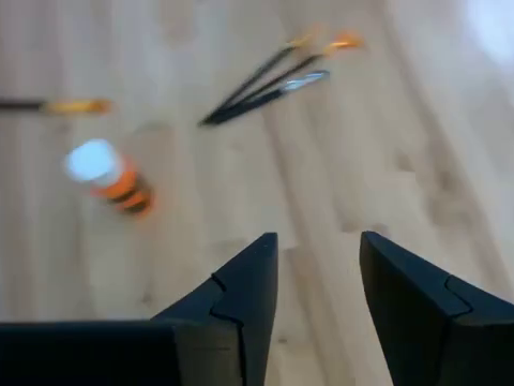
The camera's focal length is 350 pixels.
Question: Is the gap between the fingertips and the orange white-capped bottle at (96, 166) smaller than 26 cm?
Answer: Yep

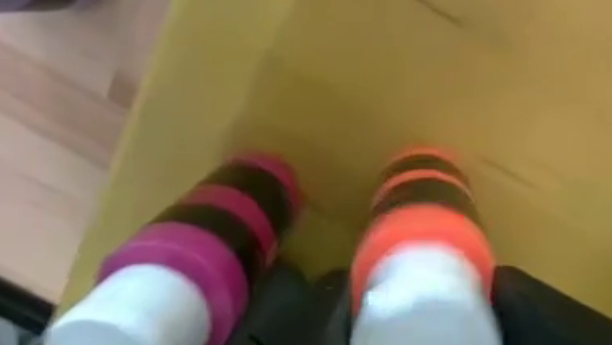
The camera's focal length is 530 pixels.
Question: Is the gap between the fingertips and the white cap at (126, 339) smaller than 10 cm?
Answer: Yep

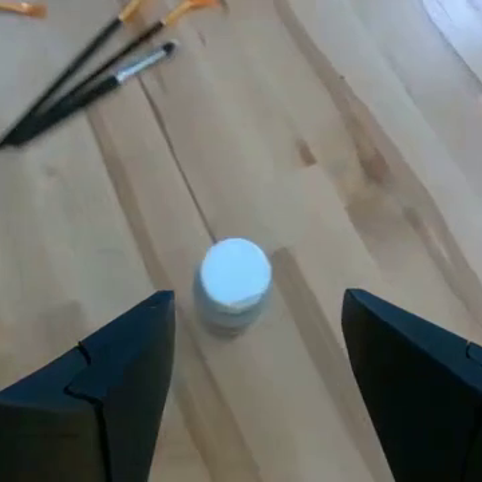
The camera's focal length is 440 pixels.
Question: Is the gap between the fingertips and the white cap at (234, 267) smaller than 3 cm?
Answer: Nope

